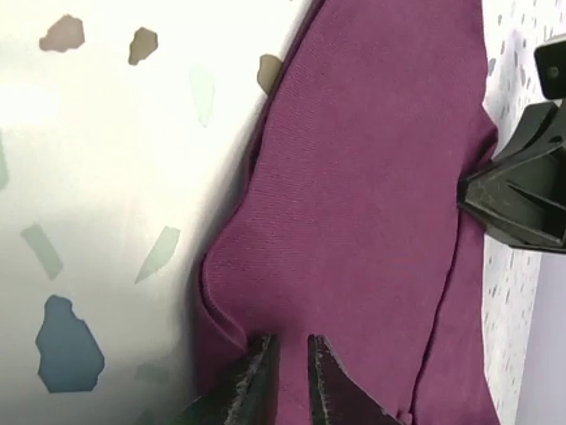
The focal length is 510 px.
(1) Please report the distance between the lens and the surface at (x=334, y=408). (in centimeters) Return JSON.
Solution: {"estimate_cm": 8.6}
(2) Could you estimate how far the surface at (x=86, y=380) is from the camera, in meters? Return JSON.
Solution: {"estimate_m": 0.099}
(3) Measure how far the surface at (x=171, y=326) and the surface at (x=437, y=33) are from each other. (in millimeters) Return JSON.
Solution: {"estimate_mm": 163}
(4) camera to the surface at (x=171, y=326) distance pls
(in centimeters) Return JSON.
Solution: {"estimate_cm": 11.7}
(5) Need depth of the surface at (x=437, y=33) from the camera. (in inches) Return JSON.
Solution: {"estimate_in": 8.3}
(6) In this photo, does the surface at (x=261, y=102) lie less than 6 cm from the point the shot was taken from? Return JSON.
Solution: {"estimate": false}
